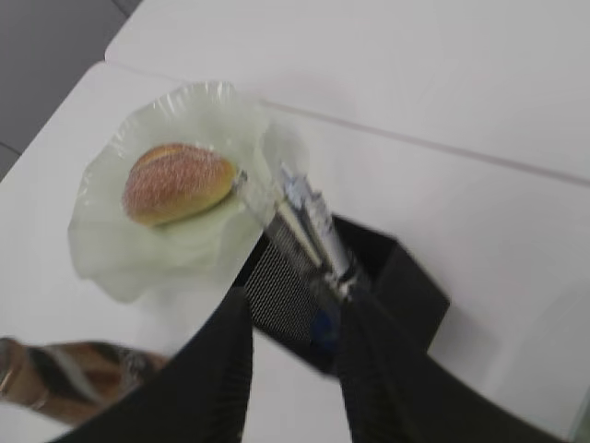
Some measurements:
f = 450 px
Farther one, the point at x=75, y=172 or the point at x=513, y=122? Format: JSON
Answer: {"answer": "point at x=75, y=172"}
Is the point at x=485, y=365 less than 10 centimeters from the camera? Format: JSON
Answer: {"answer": false}
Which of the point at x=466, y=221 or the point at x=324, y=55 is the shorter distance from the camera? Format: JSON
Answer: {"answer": "point at x=466, y=221"}
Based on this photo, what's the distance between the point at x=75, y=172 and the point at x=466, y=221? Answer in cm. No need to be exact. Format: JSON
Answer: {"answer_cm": 48}
